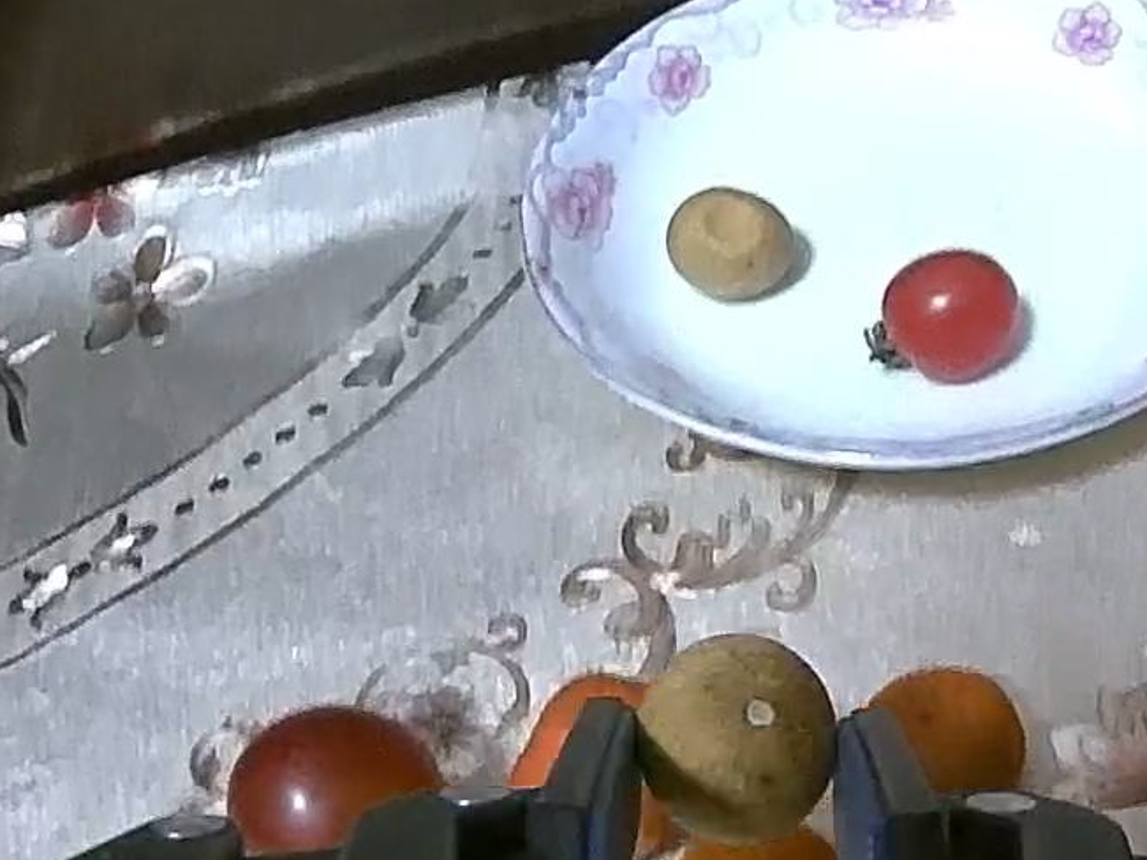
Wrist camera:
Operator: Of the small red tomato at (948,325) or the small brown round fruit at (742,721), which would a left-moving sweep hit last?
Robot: the small brown round fruit
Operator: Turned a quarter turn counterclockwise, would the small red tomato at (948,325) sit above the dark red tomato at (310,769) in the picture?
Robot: yes
